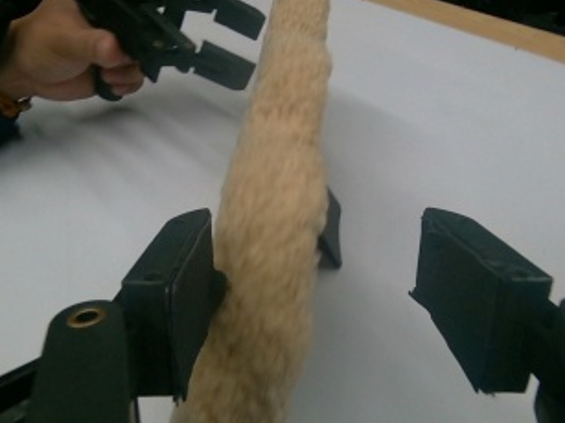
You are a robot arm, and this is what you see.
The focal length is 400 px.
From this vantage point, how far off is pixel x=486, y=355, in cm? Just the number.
7.2
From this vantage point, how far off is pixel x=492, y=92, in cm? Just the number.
35.7
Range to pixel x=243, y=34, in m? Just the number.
0.353
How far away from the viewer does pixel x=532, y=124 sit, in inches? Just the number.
12.8
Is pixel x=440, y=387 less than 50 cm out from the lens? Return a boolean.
true
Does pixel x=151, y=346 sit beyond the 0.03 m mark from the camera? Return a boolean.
true
